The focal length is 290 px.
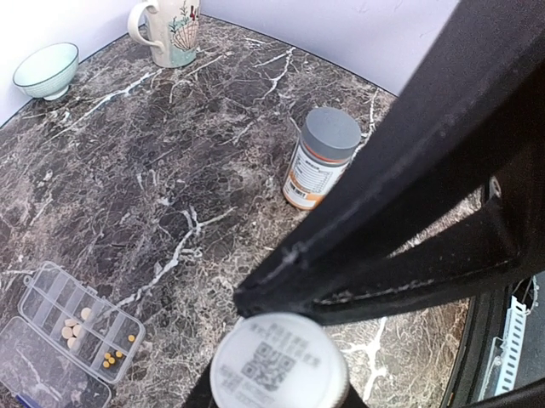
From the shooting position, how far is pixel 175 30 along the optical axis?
1.164 ft

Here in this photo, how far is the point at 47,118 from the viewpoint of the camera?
0.34 meters

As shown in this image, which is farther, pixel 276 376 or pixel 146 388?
pixel 146 388

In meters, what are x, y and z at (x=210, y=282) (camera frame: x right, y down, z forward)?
(-0.052, 0.074, 0.269)

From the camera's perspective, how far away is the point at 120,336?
22.5cm

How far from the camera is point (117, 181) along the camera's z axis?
30.6 cm

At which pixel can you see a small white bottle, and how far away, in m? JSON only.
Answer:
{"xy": [279, 364], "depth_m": 0.048}

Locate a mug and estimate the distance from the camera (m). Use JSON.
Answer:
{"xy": [167, 30], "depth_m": 0.350}

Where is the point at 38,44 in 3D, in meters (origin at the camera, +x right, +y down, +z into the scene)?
(-0.374, -0.265, 0.329)

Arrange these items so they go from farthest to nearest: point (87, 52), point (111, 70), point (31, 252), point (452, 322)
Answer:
point (87, 52) → point (111, 70) → point (452, 322) → point (31, 252)

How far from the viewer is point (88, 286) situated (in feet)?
0.80

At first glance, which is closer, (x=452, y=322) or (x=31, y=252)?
(x=31, y=252)

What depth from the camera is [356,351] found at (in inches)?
9.94

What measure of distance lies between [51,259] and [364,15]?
24.26 inches

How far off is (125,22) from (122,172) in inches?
15.47

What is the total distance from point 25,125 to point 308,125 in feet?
1.35

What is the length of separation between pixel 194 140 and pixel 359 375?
322 millimetres

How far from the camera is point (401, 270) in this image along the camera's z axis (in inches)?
2.20

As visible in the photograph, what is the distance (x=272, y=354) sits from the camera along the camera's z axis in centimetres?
5.0
